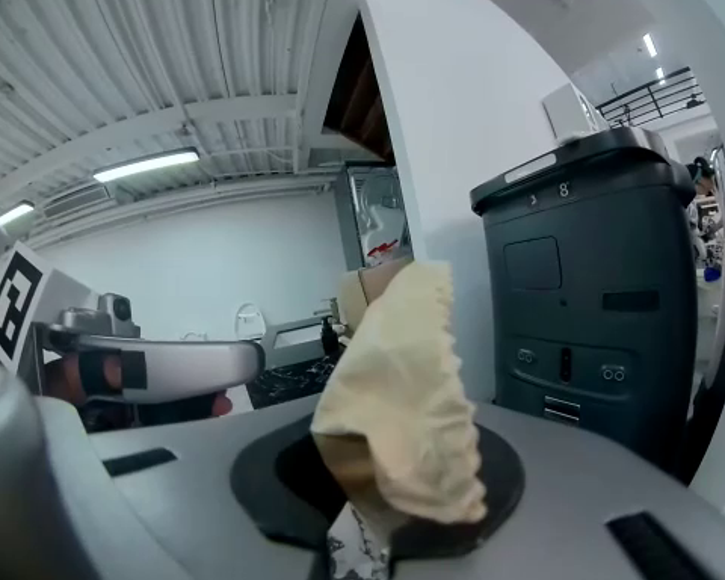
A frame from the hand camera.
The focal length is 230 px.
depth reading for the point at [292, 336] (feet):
5
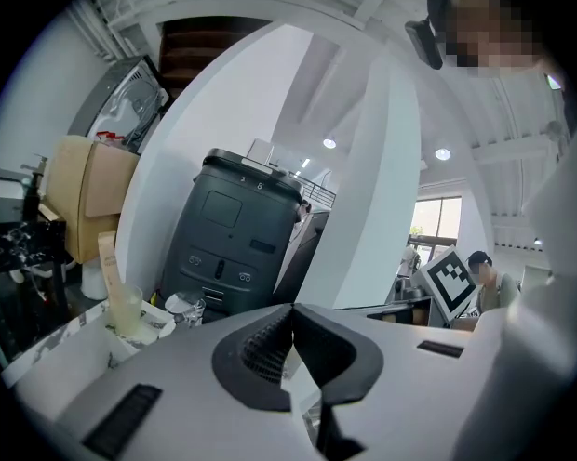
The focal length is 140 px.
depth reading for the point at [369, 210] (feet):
1
